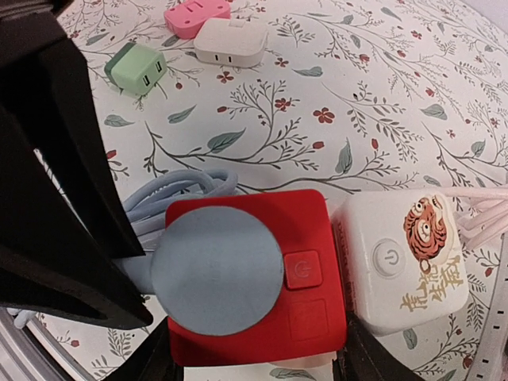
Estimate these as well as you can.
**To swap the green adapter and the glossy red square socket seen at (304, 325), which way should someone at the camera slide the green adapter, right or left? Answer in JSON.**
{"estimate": "right"}

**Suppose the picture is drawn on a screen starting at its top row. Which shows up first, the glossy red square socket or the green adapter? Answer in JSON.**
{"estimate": "the green adapter"}

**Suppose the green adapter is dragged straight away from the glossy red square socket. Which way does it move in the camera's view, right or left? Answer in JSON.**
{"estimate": "left"}

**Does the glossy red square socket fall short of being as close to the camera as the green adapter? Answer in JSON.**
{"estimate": "no"}

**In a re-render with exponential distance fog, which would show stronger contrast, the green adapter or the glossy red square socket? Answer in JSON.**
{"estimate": "the glossy red square socket"}

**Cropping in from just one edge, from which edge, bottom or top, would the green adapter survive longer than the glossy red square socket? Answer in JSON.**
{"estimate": "bottom"}

